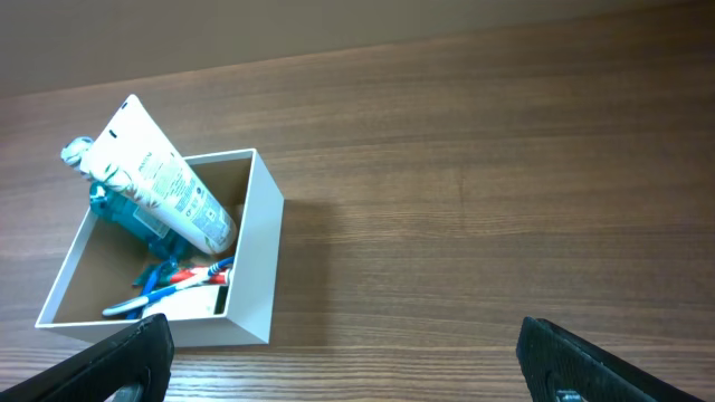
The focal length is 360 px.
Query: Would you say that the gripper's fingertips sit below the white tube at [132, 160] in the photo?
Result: Yep.
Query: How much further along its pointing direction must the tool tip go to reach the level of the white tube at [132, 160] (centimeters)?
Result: 21.0 centimeters.
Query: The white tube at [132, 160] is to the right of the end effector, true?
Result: Nope.
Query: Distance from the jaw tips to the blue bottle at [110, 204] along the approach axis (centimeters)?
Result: 24.9 centimeters.
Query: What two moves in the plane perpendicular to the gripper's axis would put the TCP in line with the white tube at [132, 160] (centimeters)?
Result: 18.4 centimeters to the left, then 2.2 centimeters down.
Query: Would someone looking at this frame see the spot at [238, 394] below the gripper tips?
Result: Yep.
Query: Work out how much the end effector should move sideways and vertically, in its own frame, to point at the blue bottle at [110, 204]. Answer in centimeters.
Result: 24.4 centimeters to the left, then 8.1 centimeters down.
